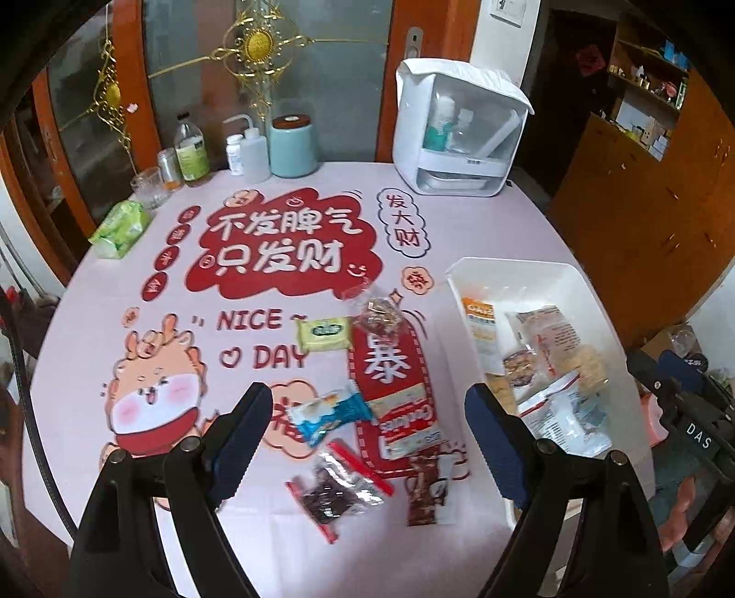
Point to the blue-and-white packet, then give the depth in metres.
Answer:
[331,412], 0.280 metres

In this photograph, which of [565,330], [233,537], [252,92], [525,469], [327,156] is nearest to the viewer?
[525,469]

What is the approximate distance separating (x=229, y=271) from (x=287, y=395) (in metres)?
0.226

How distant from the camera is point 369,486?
0.254 m

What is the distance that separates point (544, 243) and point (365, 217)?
0.401m

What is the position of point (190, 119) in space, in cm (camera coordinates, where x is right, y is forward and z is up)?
(-40.4, 44.7, 44.6)

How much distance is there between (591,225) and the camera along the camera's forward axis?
1.443 m

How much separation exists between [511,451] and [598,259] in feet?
6.907

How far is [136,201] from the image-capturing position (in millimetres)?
479

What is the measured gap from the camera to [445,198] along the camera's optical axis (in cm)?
57.8

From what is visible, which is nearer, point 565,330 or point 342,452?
point 342,452

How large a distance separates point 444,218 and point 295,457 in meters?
0.489

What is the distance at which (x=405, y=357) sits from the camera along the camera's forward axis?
13.68 inches

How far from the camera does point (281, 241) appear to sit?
1.484 ft

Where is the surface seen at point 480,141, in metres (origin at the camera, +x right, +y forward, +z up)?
(0.242, 0.478, 0.357)

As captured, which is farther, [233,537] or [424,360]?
[424,360]

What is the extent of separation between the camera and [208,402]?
0.288 metres

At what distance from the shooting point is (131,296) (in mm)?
362
